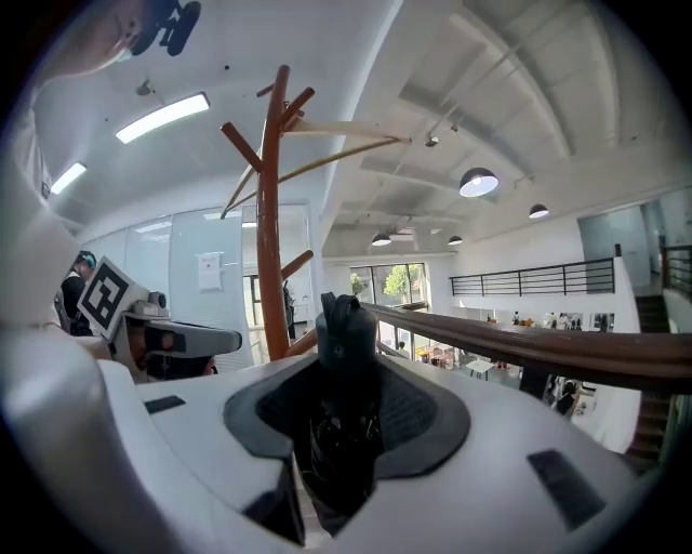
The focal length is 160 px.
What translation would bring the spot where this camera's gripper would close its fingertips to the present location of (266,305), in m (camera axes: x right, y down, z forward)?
(-0.105, -0.012, 0.101)

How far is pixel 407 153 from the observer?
2.66 metres

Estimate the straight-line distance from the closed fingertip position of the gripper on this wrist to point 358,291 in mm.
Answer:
6009

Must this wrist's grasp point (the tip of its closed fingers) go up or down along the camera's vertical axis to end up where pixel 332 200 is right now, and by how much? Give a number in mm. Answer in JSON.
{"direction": "up", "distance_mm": 958}

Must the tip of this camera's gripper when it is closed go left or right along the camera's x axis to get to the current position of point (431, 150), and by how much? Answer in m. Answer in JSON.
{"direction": "right", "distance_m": 1.659}

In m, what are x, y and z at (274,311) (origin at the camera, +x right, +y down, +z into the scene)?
(-0.101, 0.049, 0.209)

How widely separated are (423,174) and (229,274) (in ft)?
13.95

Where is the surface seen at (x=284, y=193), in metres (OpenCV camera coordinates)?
(-0.922, -1.195, 2.140)

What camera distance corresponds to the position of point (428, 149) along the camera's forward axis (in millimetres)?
2544

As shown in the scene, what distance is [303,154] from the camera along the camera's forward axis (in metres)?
2.23

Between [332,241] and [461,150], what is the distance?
426.5 cm

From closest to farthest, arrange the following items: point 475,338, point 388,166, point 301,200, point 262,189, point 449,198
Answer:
point 262,189 → point 475,338 → point 301,200 → point 388,166 → point 449,198

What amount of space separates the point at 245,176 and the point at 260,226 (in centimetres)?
19.9

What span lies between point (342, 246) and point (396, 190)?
242.7cm

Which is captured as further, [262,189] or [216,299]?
[216,299]

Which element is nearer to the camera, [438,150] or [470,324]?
[470,324]

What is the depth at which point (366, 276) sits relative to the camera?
617.9cm

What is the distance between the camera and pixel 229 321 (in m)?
1.84

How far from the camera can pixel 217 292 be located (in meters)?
1.82

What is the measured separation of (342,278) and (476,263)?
198.55 inches

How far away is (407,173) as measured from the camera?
3113 mm

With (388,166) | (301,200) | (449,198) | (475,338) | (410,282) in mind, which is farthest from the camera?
(410,282)

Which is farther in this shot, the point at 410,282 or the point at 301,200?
the point at 410,282

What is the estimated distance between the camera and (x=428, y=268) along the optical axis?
6328mm

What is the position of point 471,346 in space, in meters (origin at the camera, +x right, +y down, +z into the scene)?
(0.336, 0.194, 0.362)

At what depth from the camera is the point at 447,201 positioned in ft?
14.53

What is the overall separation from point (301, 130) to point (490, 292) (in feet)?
22.81
